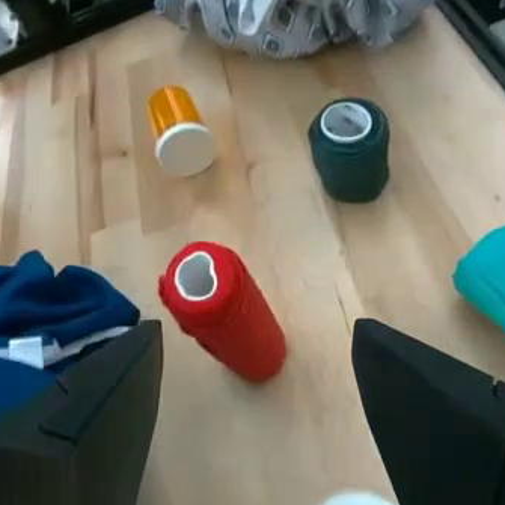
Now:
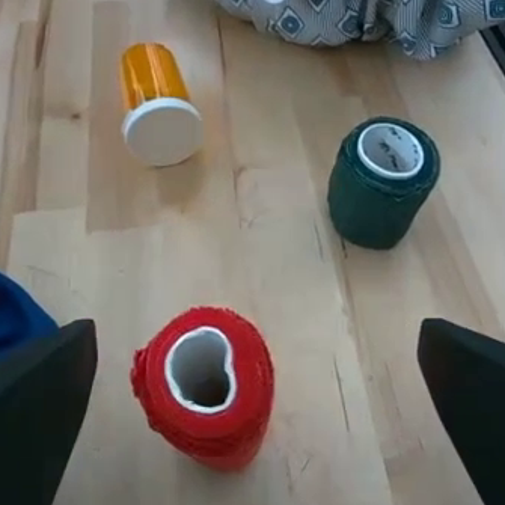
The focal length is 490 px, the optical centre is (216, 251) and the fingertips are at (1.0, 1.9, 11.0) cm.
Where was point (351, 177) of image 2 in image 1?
[322, 149]
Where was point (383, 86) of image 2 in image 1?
[358, 75]
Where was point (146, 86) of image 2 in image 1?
[168, 119]
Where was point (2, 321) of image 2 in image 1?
[90, 296]
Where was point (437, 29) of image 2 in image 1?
[385, 20]
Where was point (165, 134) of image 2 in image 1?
[184, 152]
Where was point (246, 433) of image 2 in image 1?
[230, 310]
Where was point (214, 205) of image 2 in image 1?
[234, 197]
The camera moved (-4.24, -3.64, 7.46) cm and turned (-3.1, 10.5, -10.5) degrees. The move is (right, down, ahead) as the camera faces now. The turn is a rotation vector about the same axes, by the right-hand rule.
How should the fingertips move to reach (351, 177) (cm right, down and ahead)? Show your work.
Same point in image 1: (322, 149)
Lens distortion: small
Without the rotation = (322, 149) rotated by (3.1, -10.5, 10.5) degrees = (251, 137)
Parallax in x = 251 - 351 = -100 px
Pixels from centre = 251 - 216 = 35 px
Depth = (focal length * move right - pixels from centre * move ahead) / parallax = (490 * (-4.24) - 35 * 7.46) / (-100) = (-2077.6 - 261.1) / (-100) = -2338.7 / (-100) = 23.4 cm
Right of the camera = (x - centre x) * depth / focal length = (351 - 216) * 23.4 / 490 = 6.4 cm
Down from the camera = (y - centre y) * depth / focal length = (177 - 251) * 23.4 / 490 = -3.5 cm
Offset = (right, down, depth) - fingertips = (6.4, -3.5, 23.4) - (1.0, 1.9, 11.0) = (5.4, -5.4, 12.4) cm
Between the fingers? no
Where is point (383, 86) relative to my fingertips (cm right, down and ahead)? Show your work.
Same point in image 1: (358, 75)
Lens distortion: small
Without the rotation = (358, 75) rotated by (3.1, -10.5, 10.5) degrees = (298, 73)
Parallax in x = 298 - 383 = -85 px
Pixels from centre = 298 - 216 = 82 px
Depth = (focal length * move right - pixels from centre * move ahead) / parallax = (490 * (-4.24) - 82 * 7.46) / (-85) = (-2077.6 - 611.72) / (-85) = -2689.32 / (-85) = 31.6 cm
Right of the camera = (x - centre x) * depth / focal length = (383 - 216) * 31.6 / 490 = 10.8 cm
Down from the camera = (y - centre y) * depth / focal length = (86 - 251) * 31.6 / 490 = -10.6 cm
Offset = (right, down, depth) - fingertips = (10.8, -10.6, 31.6) - (1.0, 1.9, 11.0) = (9.8, -12.5, 20.6) cm
Between the fingers? no
